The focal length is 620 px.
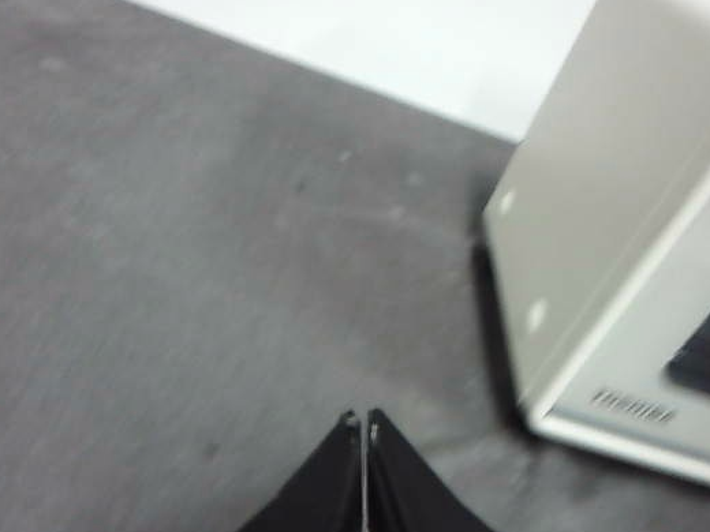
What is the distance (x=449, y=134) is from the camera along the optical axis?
0.665 m

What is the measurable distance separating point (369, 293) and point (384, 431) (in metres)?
0.273

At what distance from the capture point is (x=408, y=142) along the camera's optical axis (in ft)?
1.990

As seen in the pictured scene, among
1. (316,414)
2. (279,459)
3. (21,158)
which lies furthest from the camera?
(21,158)

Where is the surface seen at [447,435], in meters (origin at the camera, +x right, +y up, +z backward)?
(0.046, -0.084, -0.304)

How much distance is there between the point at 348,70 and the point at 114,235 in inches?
16.08

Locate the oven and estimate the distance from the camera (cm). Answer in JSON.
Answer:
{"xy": [656, 251], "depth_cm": 23.6}

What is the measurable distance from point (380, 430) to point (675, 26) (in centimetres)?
25.0

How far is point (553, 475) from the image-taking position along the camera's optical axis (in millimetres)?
305

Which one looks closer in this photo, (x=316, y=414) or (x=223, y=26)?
(x=316, y=414)

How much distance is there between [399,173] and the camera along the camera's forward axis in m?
0.542

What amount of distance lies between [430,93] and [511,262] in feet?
1.201

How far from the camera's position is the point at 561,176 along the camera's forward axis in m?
0.339

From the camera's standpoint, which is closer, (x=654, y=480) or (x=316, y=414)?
(x=316, y=414)

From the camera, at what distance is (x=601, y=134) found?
308 mm

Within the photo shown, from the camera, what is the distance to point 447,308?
15.52 inches

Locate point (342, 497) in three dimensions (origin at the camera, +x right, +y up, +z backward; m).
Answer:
(-0.002, -0.032, -0.086)

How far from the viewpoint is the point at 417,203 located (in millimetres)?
505
